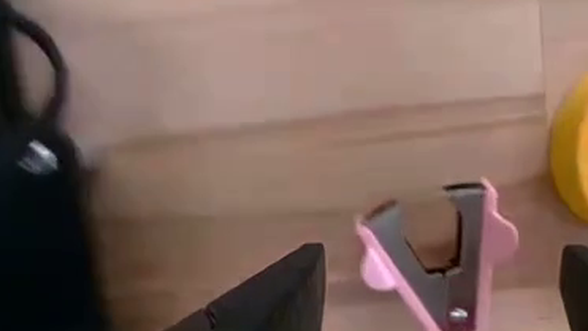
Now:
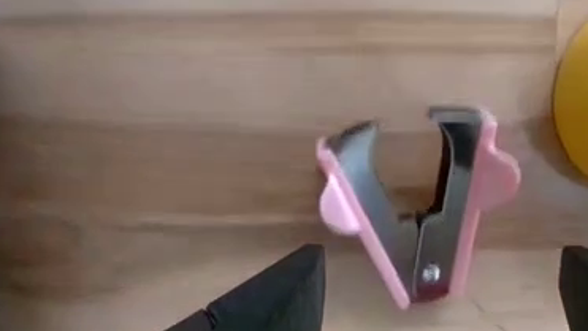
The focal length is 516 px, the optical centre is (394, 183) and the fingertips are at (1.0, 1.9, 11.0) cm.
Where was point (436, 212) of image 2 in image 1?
[456, 266]
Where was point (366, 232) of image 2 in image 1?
[401, 285]
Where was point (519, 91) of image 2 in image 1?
[520, 155]
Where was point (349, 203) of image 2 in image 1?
[385, 264]
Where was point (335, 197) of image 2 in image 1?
[373, 261]
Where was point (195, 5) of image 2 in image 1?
[255, 116]
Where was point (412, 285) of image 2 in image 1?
[444, 325]
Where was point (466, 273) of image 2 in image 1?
[488, 312]
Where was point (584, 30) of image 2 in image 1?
[567, 103]
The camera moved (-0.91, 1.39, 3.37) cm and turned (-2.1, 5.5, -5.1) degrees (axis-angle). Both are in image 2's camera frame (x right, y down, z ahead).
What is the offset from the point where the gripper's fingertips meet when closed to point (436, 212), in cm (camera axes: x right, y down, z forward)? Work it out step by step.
Match in image 1: (456, 266)
Lens distortion: small
Corrected for the turn = (456, 266) rotated by (2.1, -5.5, 5.1) degrees = (399, 249)
Disparity in x = 399 - 436 = -37 px
Pixels from centre = 399 - 394 = 5 px
Depth = (focal length * move right - pixels from centre * move ahead) / disparity = (516 * (-0.91) - 5 * 3.37) / (-37) = (-469.56 - 16.85) / (-37) = -486.41 / (-37) = 13.1 cm
Right of the camera = (x - centre x) * depth / focal length = (436 - 394) * 13.1 / 516 = 1.1 cm
Down from the camera = (y - centre y) * depth / focal length = (212 - 183) * 13.1 / 516 = 0.7 cm
Offset = (right, down, depth) - fingertips = (1.1, 0.7, 13.1) - (1.0, 1.9, 11.0) = (0.1, -1.2, 2.1) cm
If I closed now, would that point be between the fingertips? no
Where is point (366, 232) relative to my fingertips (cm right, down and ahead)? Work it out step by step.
Match in image 1: (401, 285)
Lens distortion: small
Corrected for the turn = (401, 285) rotated by (2.1, -5.5, 5.1) degrees = (343, 264)
Disparity in y = 264 - 232 = 32 px
Pixels from centre = 264 - 183 = 81 px
Depth = (focal length * move down - pixels from centre * move ahead) / disparity = (516 * 1.39 - 81 * 3.37) / 32 = (717.24 - 272.97) / 32 = 444.27 / 32 = 13.9 cm
Right of the camera = (x - centre x) * depth / focal length = (366 - 394) * 13.9 / 516 = -0.8 cm
Down from the camera = (y - centre y) * depth / focal length = (232 - 183) * 13.9 / 516 = 1.3 cm
Offset = (right, down, depth) - fingertips = (-0.8, 1.3, 13.9) - (1.0, 1.9, 11.0) = (-1.8, -0.6, 2.9) cm
If I closed now, would that point be between the fingertips? no
